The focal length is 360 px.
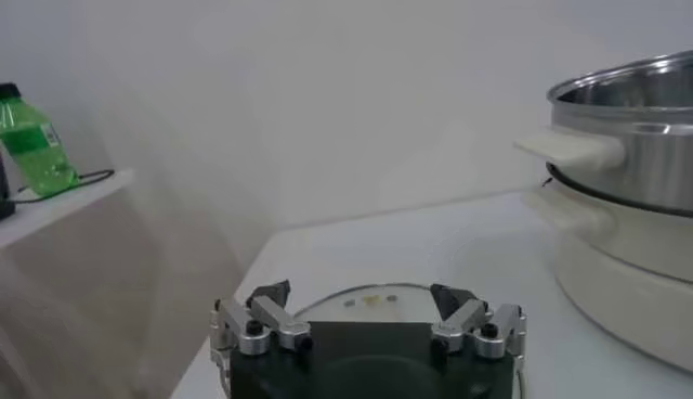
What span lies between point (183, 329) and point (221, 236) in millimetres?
316

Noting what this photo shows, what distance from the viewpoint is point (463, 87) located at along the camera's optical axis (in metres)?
0.605

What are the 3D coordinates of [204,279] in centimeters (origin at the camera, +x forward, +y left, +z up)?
(83.7, 34.3, -18.0)

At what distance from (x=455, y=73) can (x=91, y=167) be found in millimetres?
757

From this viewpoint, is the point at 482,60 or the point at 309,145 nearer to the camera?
the point at 482,60

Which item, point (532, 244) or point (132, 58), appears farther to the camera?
point (132, 58)

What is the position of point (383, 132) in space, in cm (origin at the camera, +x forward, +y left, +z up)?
(65.0, -6.2, 12.7)

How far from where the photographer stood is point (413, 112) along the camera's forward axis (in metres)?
0.631

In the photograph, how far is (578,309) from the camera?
369mm

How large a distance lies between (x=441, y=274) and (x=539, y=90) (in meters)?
0.367

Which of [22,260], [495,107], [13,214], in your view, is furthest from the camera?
[22,260]

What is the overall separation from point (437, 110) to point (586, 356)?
434mm

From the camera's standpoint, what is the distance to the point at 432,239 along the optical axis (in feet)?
1.884

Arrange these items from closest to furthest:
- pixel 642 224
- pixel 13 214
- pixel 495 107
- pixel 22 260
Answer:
pixel 642 224, pixel 13 214, pixel 495 107, pixel 22 260

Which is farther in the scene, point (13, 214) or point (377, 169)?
point (377, 169)

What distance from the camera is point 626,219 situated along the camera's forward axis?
0.903ft

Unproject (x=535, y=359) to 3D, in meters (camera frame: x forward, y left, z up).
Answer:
(0.328, -0.173, -0.145)

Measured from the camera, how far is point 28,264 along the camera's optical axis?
0.820m

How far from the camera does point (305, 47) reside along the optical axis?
1.983 feet

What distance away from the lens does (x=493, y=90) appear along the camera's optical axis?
0.603 metres

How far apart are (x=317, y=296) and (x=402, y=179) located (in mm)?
294

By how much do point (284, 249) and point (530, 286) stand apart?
411 mm

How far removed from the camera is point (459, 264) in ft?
1.622
